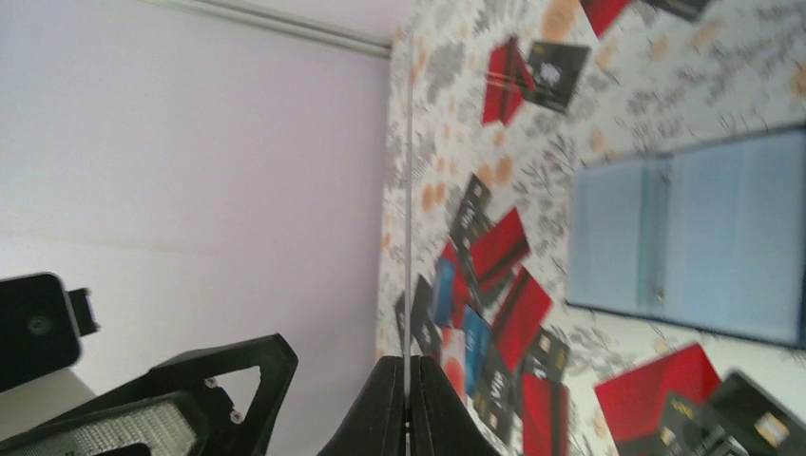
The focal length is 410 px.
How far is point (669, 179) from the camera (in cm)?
24.4
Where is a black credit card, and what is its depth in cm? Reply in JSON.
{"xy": [757, 420], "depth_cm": 19.4}
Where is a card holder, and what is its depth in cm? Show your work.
Location: (686, 252)
Edge pixels: (686, 150), (686, 326)
Size in the image = 326 - 150 = 176 px
Real size ≈ 10.1 cm
Distance = focal length × real size / size in the image = 410 × 10.1 / 176 = 23.5 cm
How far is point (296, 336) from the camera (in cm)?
73.2
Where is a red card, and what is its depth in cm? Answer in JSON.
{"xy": [681, 374], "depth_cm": 23.0}
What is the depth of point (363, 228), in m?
0.796
